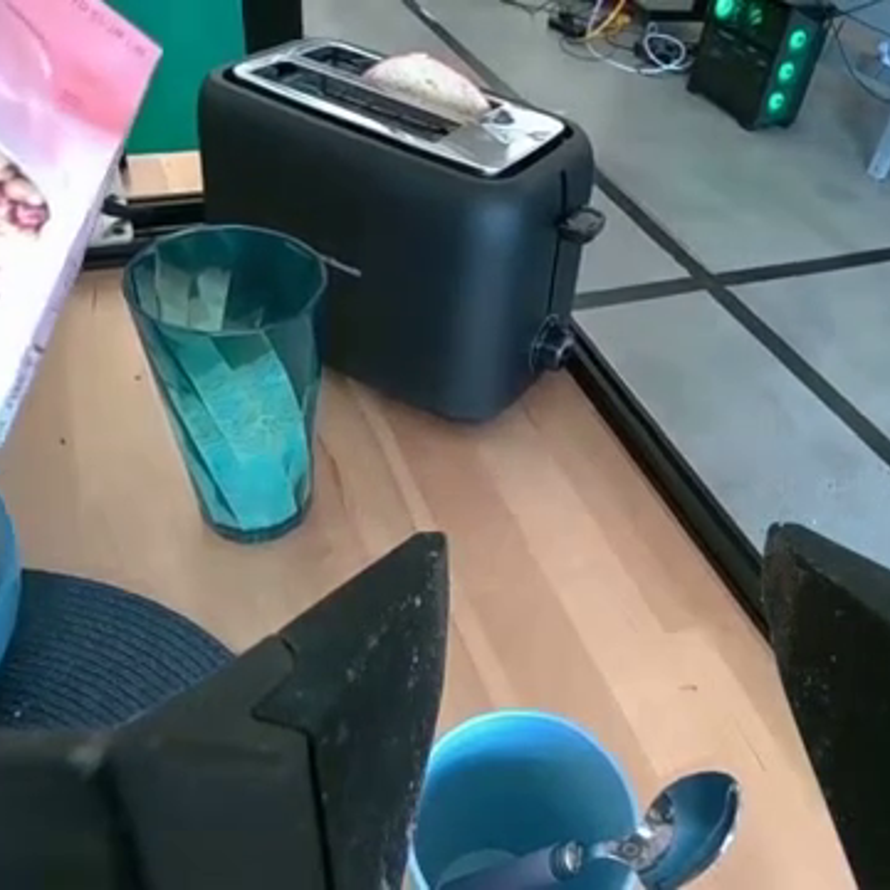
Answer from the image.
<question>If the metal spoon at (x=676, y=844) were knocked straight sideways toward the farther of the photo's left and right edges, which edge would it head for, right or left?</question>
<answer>Left</answer>
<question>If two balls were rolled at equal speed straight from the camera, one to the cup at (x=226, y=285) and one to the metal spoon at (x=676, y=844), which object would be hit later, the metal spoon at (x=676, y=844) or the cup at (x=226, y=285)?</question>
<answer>The cup</answer>
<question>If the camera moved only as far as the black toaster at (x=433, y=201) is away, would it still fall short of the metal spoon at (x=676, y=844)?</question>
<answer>No</answer>
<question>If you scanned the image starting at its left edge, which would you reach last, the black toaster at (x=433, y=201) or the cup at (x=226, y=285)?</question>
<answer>The black toaster</answer>
